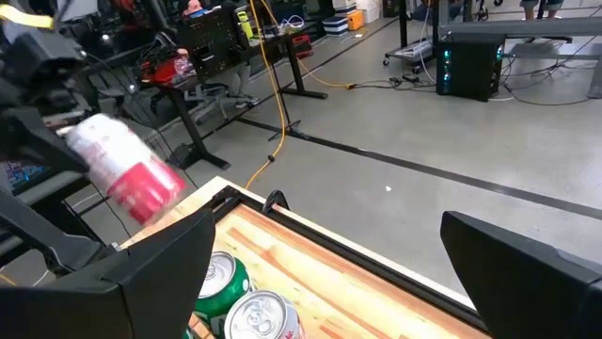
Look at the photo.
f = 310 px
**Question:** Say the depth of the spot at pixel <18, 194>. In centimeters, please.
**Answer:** 85.6

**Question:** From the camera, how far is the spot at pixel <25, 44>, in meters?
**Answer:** 0.302

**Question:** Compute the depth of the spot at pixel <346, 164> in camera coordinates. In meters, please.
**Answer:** 2.306

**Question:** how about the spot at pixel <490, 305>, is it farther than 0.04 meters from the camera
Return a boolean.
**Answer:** true

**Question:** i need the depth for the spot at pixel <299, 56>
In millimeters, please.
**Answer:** 4554

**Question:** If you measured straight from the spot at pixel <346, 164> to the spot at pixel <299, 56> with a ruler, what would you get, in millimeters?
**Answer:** 2811

